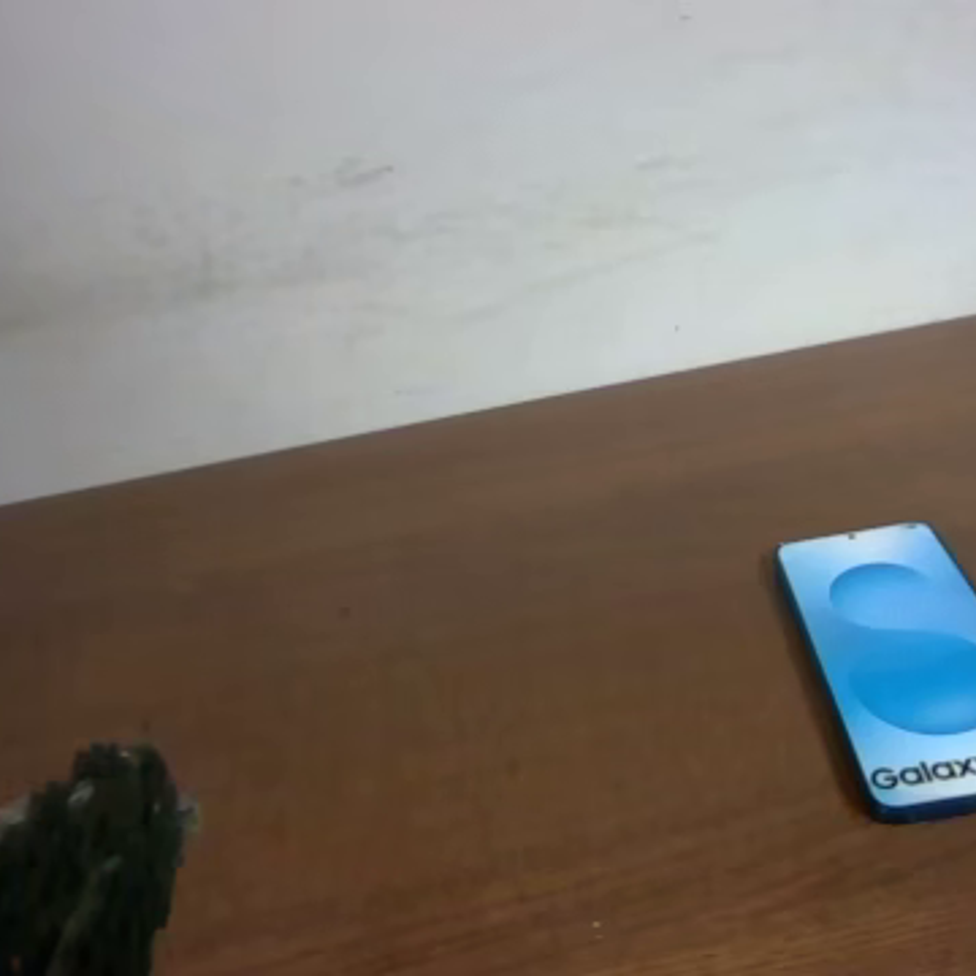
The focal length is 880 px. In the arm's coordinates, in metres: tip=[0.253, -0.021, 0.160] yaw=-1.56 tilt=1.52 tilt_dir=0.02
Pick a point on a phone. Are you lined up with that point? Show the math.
Phone: at (944, 706)
Going straight down, the gripper lands: below the image
Offset right in the image ≈ 0.095 m
Offset up in the image ≈ 0.175 m
Image right, in the arm's axes = (cos(yaw), sin(yaw)) = (cos(-1.56), sin(-1.56)) = (0.011, -1.000)
Image up, in the arm's axes = (-sin(yaw), cos(yaw)) = (1.000, 0.011)
Move = offset right × image right + offset up × image up = 0.095 × (0.011, -1.000) + 0.175 × (1.000, 0.011) = (0.176, -0.093) m
Target = tip + move = (0.253, -0.021) + (0.176, -0.093) = (0.429, -0.114) m
Length of the move = √(0.176² + (-0.093)²) = 0.199 m
Lined up (within 0.02 m)? 0.199 ≥ 0.02, so no
